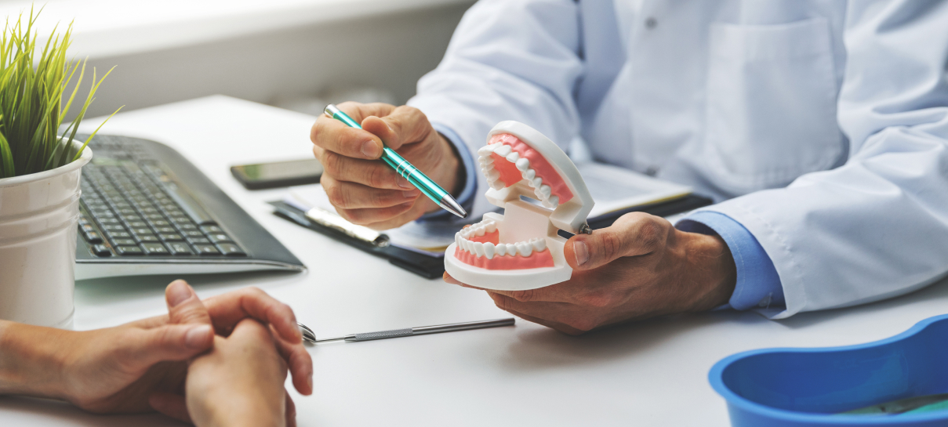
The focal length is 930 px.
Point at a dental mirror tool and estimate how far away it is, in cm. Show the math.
Location: (407, 331)
Edges: (303, 338), (513, 323)
Apparent span = √((513 − 303)² + (338 − 323)²) = 211 px
Physical span ≈ 14.6 cm
Depth = focal length × physical span / apparent span = 930 × 14.6 / 211 = 64.4 cm
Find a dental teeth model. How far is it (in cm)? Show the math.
Location: (521, 222)
Edges: (499, 287), (543, 136)
Apparent span = √((543 − 499)² + (287 − 136)²) = 157 px
Physical span ≈ 10.0 cm
Depth = focal length × physical span / apparent span = 930 × 10.0 / 157 = 59.2 cm
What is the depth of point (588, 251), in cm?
58.4
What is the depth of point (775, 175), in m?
0.924
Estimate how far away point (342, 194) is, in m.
0.761
